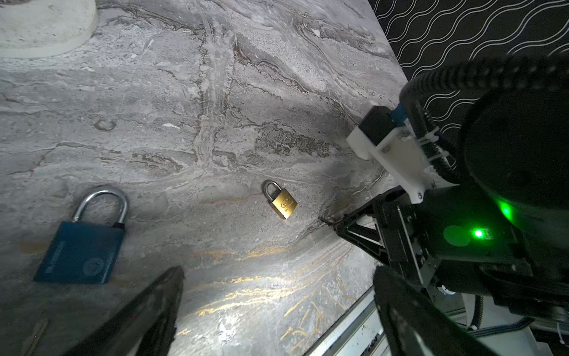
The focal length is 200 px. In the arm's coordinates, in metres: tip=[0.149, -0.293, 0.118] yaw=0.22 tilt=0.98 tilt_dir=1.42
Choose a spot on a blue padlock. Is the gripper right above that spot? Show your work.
Blue padlock: at (80, 258)
Spot straight below the gripper: (220, 273)
Offset right in the picture ≈ -0.097 m
Offset up in the picture ≈ 0.010 m
Picture right, in the arm's axes = (cos(yaw), sin(yaw)) = (cos(0.22), sin(0.22)) = (0.976, 0.218)
Picture up, in the arm's axes = (-sin(yaw), cos(yaw)) = (-0.218, 0.976)
Move = offset right * picture right + offset up * picture up = -0.097 * (0.976, 0.218) + 0.010 * (-0.218, 0.976) = (-0.097, -0.011) m
Target = tip + move = (0.149, -0.293) + (-0.097, -0.011) = (0.052, -0.304) m
Length of the move = sqrt((-0.097)^2 + (-0.011)^2) = 0.098 m
Lined up (within 0.02 m)? 0.098 >= 0.02, so no
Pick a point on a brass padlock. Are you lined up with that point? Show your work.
Brass padlock: at (283, 203)
Spot straight below the gripper: (220, 273)
Offset right in the picture ≈ 0.060 m
Offset up in the picture ≈ 0.065 m
Picture right, in the arm's axes = (cos(yaw), sin(yaw)) = (cos(0.22), sin(0.22)) = (0.976, 0.218)
Picture up, in the arm's axes = (-sin(yaw), cos(yaw)) = (-0.218, 0.976)
Move = offset right * picture right + offset up * picture up = 0.060 * (0.976, 0.218) + 0.065 * (-0.218, 0.976) = (0.044, 0.077) m
Target = tip + move = (0.149, -0.293) + (0.044, 0.077) = (0.193, -0.216) m
Length of the move = sqrt(0.044^2 + 0.077^2) = 0.089 m
Lined up (within 0.02 m)? 0.089 >= 0.02, so no
